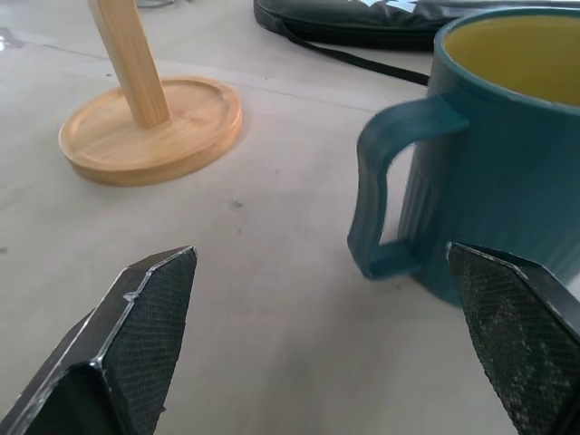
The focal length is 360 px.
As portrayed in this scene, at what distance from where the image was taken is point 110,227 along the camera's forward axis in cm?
19.6

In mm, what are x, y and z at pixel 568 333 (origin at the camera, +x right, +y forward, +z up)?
(47, 58, -19)

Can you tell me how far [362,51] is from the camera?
33.3 cm

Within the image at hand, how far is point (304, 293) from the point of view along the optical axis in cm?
15.8

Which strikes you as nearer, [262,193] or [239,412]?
[239,412]

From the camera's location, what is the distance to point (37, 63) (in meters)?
0.35

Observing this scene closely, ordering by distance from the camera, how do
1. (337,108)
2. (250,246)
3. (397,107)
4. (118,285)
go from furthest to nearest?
1. (337,108)
2. (250,246)
3. (397,107)
4. (118,285)

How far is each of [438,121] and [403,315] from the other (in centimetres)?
8.0

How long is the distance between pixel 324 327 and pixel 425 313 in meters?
0.04

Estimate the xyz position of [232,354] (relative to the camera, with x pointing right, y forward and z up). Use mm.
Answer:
(-21, 141, -54)

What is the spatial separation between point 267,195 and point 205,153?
0.171 feet

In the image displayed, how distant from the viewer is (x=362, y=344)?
139mm

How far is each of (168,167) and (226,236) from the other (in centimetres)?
6.4

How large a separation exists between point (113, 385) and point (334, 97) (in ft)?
0.84

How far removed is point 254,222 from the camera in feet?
0.62

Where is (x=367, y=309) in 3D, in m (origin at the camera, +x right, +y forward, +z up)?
(0.034, 0.150, -0.039)

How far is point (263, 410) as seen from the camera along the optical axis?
0.13 meters

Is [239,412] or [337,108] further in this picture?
[337,108]

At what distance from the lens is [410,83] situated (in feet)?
0.92

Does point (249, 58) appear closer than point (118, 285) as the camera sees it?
No

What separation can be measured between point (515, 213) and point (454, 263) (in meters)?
0.03

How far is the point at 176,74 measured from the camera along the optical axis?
320 millimetres

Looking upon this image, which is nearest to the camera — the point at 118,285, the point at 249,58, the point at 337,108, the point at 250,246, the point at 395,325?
the point at 118,285
